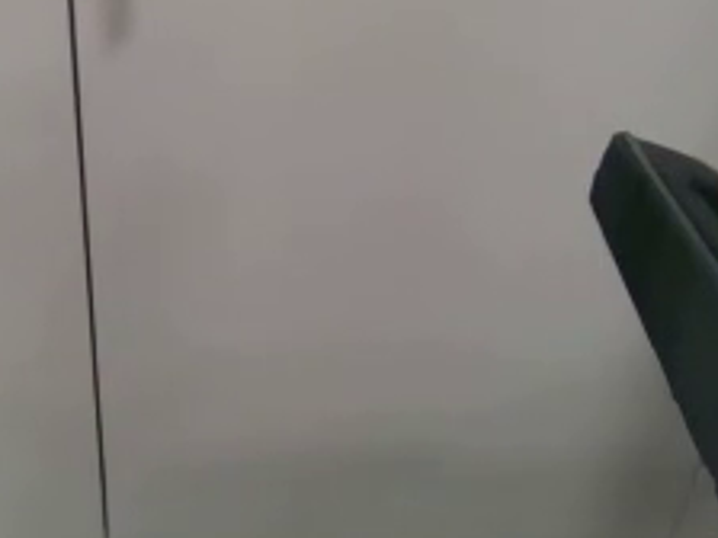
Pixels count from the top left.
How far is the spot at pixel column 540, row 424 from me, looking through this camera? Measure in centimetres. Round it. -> 69 centimetres
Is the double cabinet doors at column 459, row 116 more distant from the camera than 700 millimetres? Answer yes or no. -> No
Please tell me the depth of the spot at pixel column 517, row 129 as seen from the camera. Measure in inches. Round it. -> 22 inches
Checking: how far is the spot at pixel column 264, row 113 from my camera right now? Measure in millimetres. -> 514 millimetres
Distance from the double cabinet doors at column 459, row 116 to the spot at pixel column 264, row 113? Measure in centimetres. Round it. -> 10 centimetres
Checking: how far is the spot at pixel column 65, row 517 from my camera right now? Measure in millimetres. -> 669 millimetres
